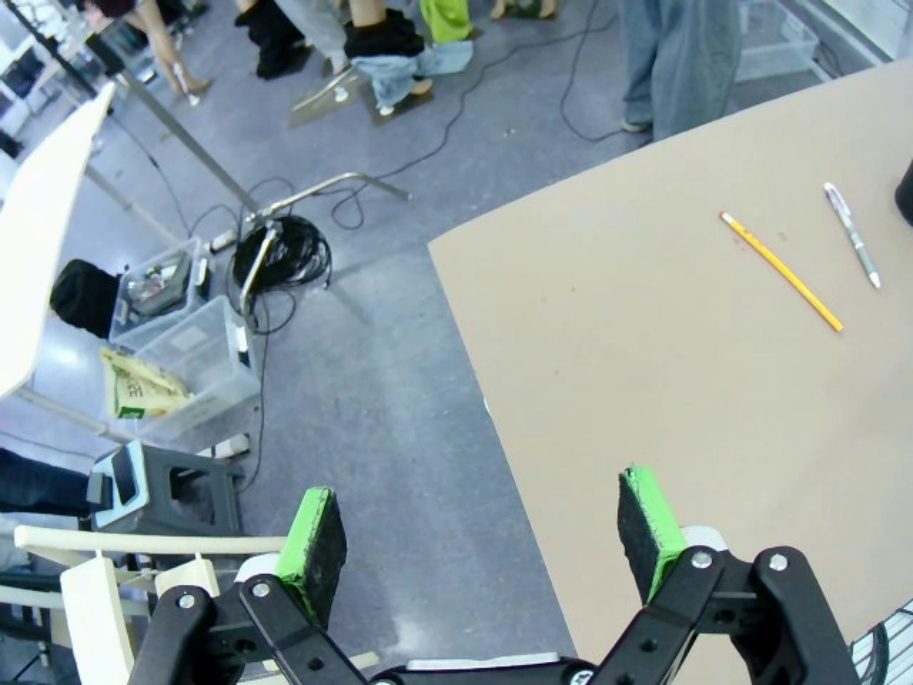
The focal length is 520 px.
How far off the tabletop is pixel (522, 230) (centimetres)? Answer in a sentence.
It's 0 centimetres up.
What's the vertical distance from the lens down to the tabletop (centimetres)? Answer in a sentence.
It's 49 centimetres up.
